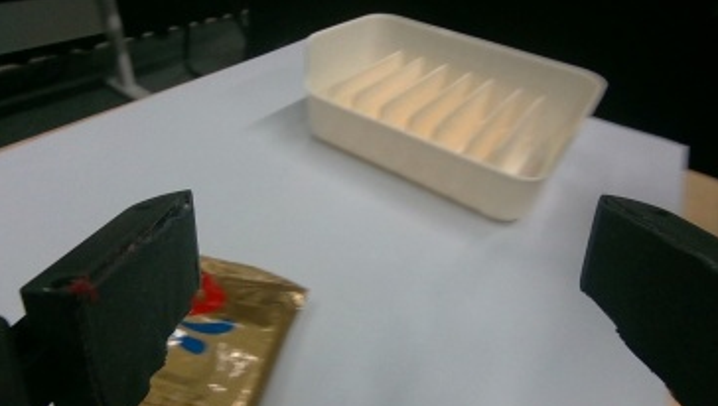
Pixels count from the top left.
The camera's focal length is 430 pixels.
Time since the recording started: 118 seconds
**Question:** camera to the surface at [567, 249] longer than camera to the surface at [109, 79]?
**Answer:** No

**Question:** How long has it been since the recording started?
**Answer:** 118 seconds

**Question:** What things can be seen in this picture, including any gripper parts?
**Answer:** Cream tray, gold packet, white tabletop, two black gripper fingers

**Question:** Which is further off, the surface at [314, 93] or the packet at [225, 339]?
**Answer:** The surface at [314, 93] is further.

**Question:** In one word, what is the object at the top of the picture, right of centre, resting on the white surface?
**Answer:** Tray

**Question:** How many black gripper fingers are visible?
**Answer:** Two

**Question:** What distance is the tray at [444, 109] from the camera at? Round it.
**Answer:** Roughly 0.38 m from the viewpoint.

